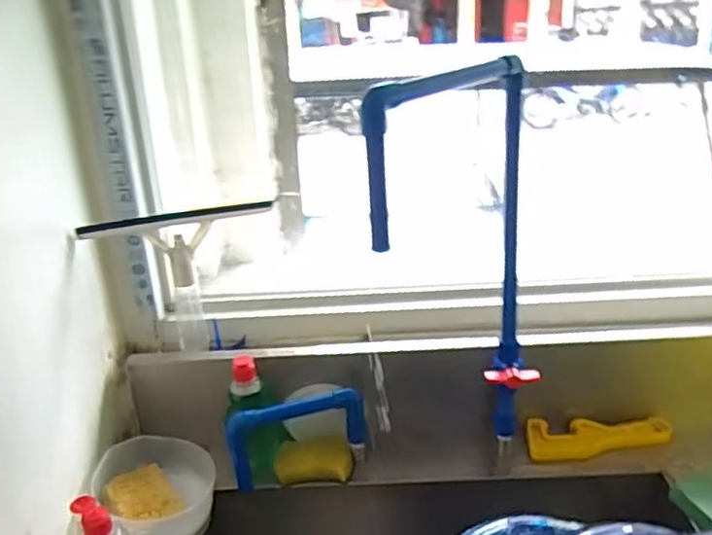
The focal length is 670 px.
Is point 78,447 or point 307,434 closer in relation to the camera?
point 78,447

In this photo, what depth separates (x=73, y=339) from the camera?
2.585 feet

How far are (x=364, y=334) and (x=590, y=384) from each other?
0.327 m

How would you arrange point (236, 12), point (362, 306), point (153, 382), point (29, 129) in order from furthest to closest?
point (236, 12) → point (362, 306) → point (153, 382) → point (29, 129)

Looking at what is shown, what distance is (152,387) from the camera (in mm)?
895

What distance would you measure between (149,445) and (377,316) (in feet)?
1.203

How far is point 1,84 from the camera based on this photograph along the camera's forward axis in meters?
0.667

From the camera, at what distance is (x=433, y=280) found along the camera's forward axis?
1.060 meters

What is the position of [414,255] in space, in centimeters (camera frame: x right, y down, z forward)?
(10.5, -2.2, 119.9)

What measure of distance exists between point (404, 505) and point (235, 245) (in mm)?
686

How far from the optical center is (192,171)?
1.154 meters

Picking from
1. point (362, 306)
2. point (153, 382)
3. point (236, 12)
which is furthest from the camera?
point (236, 12)

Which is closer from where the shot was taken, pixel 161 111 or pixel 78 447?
pixel 78 447

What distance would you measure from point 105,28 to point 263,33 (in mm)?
450

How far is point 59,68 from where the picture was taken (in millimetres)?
797

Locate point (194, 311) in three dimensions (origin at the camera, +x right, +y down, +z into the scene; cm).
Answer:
(-22.3, 6.1, 92.2)

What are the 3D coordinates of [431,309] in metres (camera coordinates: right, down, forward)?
(0.116, 0.065, 1.017)

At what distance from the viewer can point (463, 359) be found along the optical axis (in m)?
0.974

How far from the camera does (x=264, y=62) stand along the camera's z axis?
4.029 feet

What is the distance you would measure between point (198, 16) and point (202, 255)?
405 mm

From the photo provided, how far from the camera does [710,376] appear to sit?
3.025 feet

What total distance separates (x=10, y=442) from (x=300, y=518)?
93.5 cm

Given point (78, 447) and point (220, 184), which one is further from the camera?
point (220, 184)
